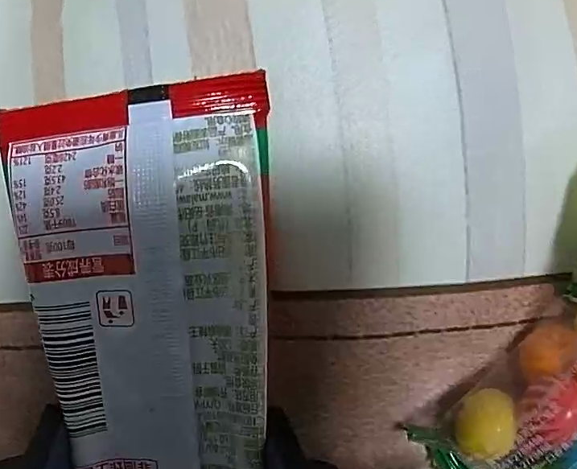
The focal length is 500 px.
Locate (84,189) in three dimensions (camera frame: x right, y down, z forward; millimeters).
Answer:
(-39, -9, 92)

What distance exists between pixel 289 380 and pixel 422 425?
0.042 m

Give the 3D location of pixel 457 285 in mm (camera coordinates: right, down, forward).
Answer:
(46, 13, 130)

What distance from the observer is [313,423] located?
0.426ft

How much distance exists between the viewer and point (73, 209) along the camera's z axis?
3.61 inches

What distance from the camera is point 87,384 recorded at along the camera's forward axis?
0.316 feet

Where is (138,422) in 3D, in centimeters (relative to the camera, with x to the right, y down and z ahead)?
(-3.2, 4.1, 9.9)

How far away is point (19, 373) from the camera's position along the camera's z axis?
0.121 m

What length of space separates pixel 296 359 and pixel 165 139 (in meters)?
0.067

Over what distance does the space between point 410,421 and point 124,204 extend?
0.316 ft

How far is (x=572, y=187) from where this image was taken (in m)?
0.128

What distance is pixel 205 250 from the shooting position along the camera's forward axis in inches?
3.79

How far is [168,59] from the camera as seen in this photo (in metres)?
0.118

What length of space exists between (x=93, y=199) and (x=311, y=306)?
0.062 m

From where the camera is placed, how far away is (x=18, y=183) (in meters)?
0.089

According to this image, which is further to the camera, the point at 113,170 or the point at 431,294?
the point at 431,294

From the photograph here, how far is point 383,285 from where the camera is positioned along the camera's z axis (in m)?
0.128

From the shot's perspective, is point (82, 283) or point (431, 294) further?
point (431, 294)

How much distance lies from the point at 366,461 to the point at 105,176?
0.103 m
